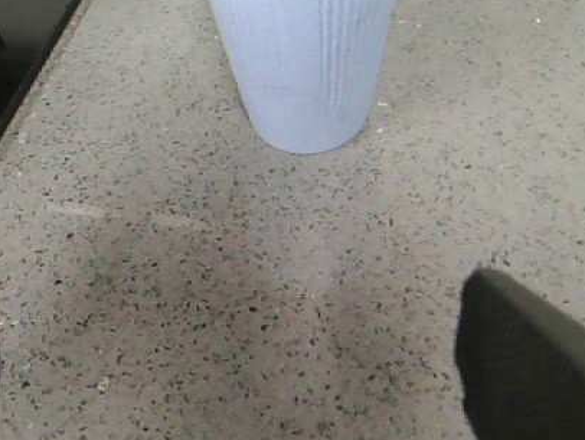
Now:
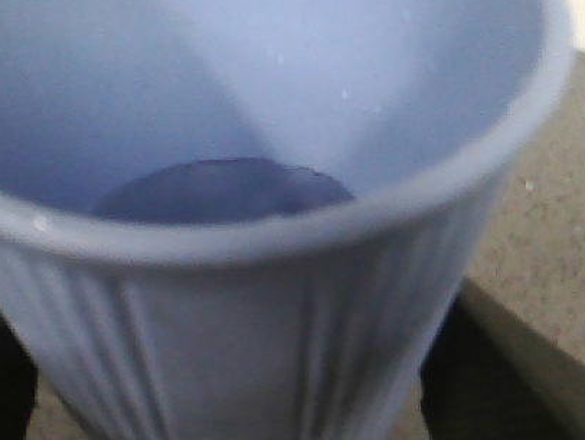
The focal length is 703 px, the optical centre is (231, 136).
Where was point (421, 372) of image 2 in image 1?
on the gripper
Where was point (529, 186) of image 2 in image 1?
out of view
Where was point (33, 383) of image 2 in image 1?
on the gripper
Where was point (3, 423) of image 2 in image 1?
on the gripper
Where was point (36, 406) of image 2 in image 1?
on the gripper
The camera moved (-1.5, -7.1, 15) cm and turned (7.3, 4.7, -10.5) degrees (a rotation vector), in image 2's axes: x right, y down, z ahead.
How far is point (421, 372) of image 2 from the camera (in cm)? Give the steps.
In image 1: it moves with the camera, so can't triangulate
Depth ≈ 8.3 cm
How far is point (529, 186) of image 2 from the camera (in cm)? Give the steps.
In image 1: out of view, so can't triangulate
Depth ≈ 29.5 cm
